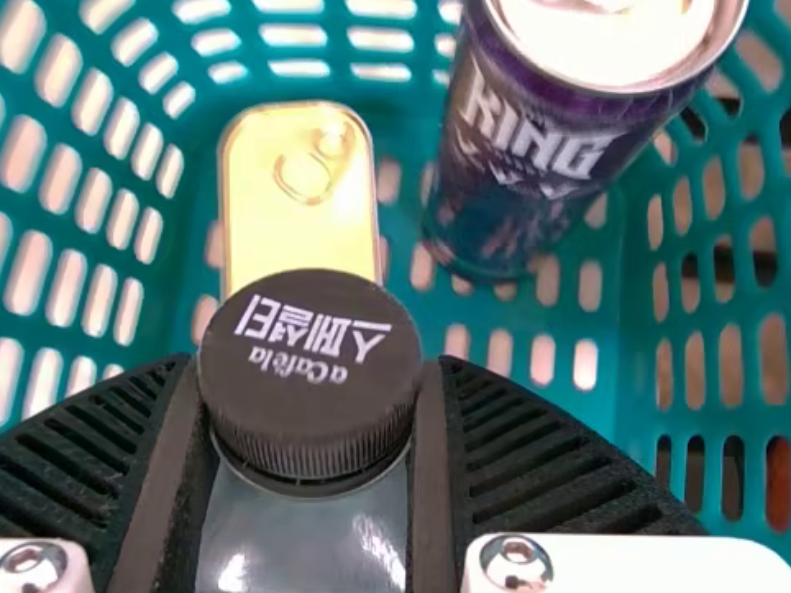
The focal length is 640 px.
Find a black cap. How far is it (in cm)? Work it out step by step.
Pixel: (310, 353)
Endpoints: (292, 489), (321, 269)
Apparent size = sqrt((321 - 292)^2 + (489 - 269)^2) = 222 px
True size: about 4.1 cm
Depth = focal length * true size / apparent size = 640 * 4.1 / 222 = 11.8 cm
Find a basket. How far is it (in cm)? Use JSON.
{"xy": [40, 86], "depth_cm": 18.8}
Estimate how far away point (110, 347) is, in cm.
23.7
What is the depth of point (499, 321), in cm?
27.3
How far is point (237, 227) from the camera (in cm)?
23.1
